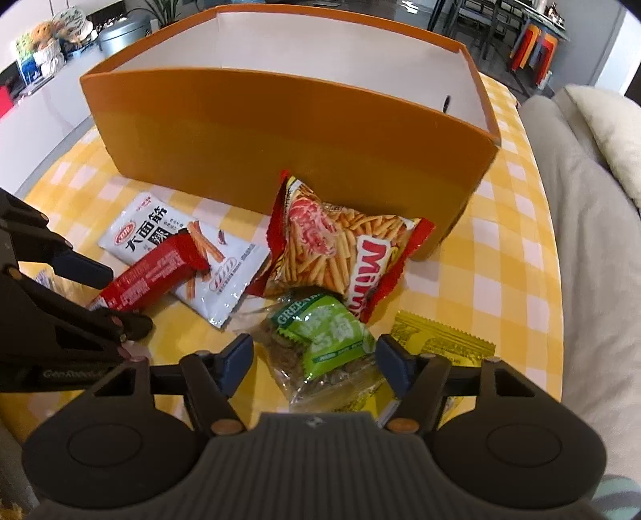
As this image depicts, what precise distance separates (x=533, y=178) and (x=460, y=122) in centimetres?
27.3

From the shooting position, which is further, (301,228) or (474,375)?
(301,228)

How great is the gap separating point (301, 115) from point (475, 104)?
12.3 cm

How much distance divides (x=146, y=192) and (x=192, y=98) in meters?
0.113

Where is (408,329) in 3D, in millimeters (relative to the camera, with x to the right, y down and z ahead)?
(53, 34, 165)

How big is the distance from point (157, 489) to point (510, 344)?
0.227 meters

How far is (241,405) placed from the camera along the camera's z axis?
158 mm

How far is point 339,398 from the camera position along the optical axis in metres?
0.131

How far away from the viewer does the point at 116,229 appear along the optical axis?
0.203 metres

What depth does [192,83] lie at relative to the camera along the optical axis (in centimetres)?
13.7

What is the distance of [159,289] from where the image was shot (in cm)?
16.8

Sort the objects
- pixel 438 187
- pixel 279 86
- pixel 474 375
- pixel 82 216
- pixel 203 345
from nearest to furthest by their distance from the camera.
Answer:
pixel 474 375 < pixel 279 86 < pixel 438 187 < pixel 203 345 < pixel 82 216

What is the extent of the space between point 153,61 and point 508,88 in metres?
2.344

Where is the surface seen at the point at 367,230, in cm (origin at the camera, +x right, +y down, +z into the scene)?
(2.7, -2.1, 15.6)

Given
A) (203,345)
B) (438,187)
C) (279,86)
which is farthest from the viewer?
(203,345)

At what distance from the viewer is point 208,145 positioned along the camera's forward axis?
0.579 ft

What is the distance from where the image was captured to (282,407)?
159 mm

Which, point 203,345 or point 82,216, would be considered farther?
point 82,216

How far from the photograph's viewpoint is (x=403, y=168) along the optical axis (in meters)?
0.149

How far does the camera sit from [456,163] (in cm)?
13.4

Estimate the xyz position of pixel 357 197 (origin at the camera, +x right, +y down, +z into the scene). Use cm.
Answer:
(2.6, -4.4, 17.8)

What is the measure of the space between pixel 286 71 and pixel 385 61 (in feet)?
0.399
